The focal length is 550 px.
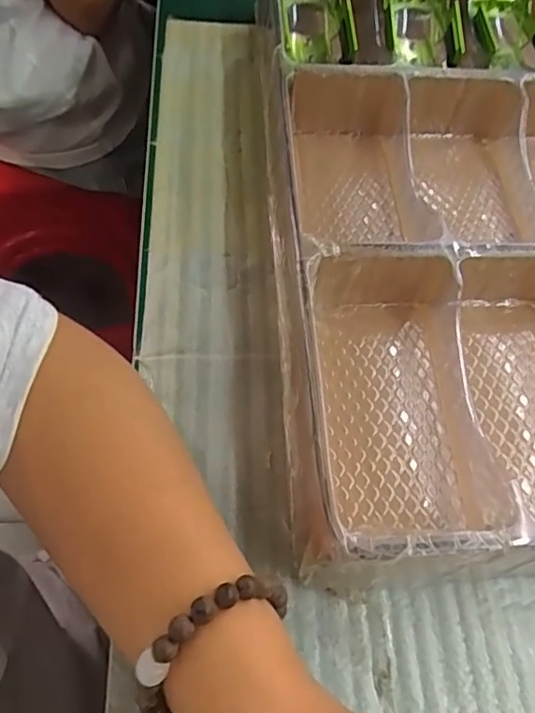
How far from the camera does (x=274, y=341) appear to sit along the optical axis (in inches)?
12.20

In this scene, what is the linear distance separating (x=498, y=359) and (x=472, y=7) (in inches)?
12.40

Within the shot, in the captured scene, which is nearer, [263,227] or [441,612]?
[441,612]

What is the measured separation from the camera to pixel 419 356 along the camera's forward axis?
311 millimetres

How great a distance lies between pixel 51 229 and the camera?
795 millimetres

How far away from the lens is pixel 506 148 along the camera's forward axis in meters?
0.381

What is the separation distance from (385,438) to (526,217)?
0.181 metres

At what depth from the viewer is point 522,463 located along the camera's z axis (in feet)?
0.918

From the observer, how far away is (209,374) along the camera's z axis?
11.92 inches

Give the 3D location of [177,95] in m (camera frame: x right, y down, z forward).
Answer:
(-0.067, -0.194, 0.408)

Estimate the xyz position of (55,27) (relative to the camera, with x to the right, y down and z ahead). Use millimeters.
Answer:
(-223, -347, 579)

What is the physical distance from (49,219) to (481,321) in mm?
647

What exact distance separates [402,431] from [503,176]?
21.3 centimetres

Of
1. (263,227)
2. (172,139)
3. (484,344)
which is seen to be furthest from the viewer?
(172,139)

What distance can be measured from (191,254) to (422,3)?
0.306m

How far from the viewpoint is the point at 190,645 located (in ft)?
0.558

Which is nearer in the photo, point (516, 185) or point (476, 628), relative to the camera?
point (476, 628)

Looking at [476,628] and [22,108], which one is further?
[22,108]

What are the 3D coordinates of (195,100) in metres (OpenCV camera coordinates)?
(-0.053, -0.190, 0.406)

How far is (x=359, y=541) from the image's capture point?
215mm

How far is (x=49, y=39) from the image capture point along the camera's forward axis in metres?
0.579

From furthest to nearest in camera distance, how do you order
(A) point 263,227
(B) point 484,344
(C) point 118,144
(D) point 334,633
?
1. (C) point 118,144
2. (A) point 263,227
3. (B) point 484,344
4. (D) point 334,633

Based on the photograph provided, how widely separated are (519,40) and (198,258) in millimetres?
336
